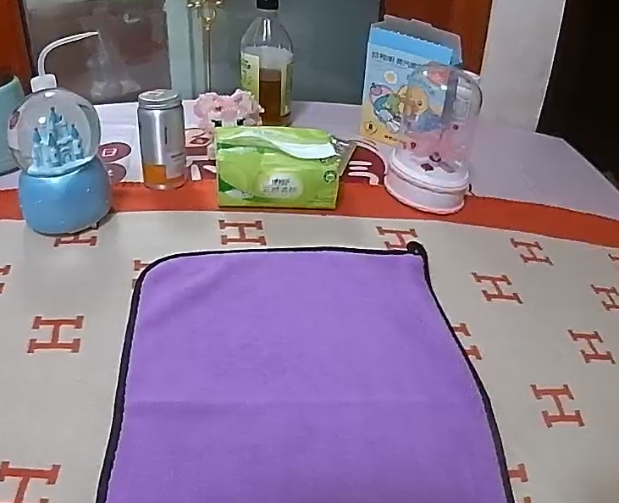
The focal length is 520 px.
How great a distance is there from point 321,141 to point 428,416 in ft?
1.10

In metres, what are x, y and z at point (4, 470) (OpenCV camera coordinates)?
(-0.209, 0.147, 0.292)

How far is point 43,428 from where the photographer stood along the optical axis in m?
0.33

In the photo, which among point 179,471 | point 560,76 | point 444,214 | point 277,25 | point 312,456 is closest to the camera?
point 179,471

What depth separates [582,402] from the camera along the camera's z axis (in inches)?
16.85

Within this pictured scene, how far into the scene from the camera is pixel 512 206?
2.285 ft

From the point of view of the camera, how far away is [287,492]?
0.32 meters

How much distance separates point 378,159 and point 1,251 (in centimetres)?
50.6

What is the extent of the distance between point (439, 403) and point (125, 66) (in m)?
0.77

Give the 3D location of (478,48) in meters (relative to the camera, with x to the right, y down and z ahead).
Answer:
(0.328, -0.385, 0.887)

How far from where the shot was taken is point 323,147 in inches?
22.89

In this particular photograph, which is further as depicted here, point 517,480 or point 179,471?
point 517,480

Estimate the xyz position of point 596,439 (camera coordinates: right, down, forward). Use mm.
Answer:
(267, 143, 396)

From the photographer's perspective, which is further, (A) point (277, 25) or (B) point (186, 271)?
(A) point (277, 25)

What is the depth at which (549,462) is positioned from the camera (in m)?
0.37

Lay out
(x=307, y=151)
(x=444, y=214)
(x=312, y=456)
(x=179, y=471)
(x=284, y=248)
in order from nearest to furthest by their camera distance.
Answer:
(x=179, y=471) → (x=312, y=456) → (x=284, y=248) → (x=307, y=151) → (x=444, y=214)

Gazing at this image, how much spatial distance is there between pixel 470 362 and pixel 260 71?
0.49m

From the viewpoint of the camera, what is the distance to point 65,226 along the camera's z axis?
19.74 inches

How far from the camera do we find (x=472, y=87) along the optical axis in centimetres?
56.9

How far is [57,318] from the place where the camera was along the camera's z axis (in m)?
0.42

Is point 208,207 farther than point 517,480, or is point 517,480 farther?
point 208,207

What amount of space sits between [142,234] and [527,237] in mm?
466

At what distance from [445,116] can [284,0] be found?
16.39 inches
